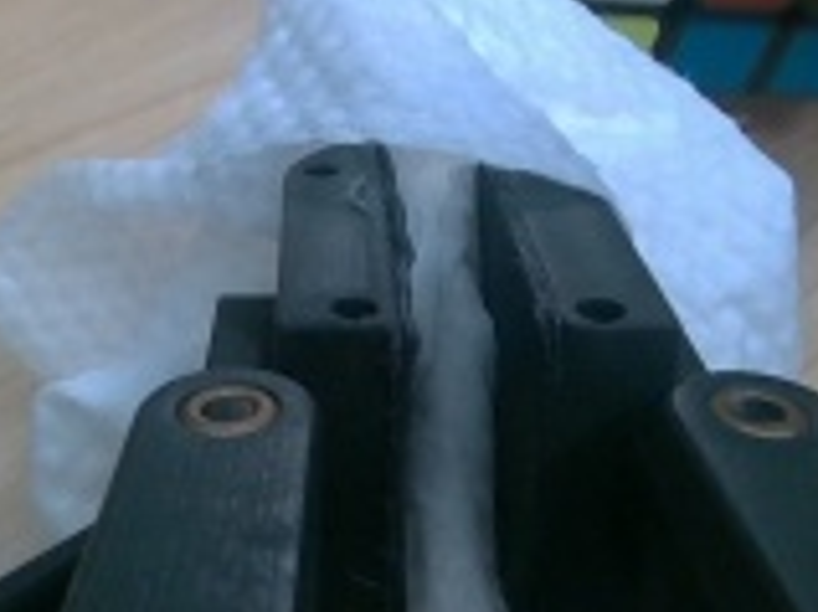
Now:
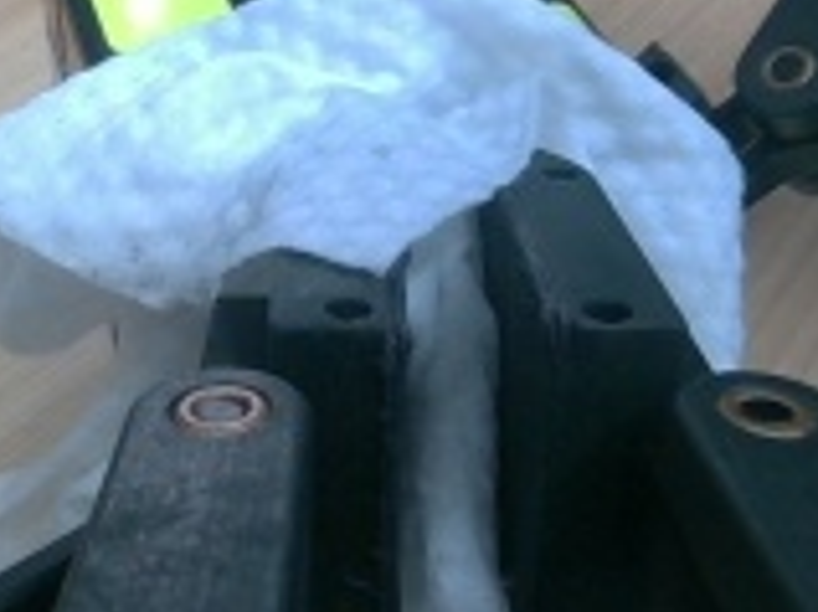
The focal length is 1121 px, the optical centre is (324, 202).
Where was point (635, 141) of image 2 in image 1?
moved
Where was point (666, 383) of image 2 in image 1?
on the gripper
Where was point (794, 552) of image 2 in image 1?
on the gripper
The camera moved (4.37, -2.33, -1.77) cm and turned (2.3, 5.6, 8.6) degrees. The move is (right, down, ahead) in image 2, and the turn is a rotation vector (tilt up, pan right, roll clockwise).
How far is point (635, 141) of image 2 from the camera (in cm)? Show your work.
Match in image 1: it moved, so can't triangulate
Depth by eye ≈ 9.5 cm
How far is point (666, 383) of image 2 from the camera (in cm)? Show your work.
Match in image 1: it moves with the camera, so can't triangulate
Depth by eye ≈ 7.1 cm
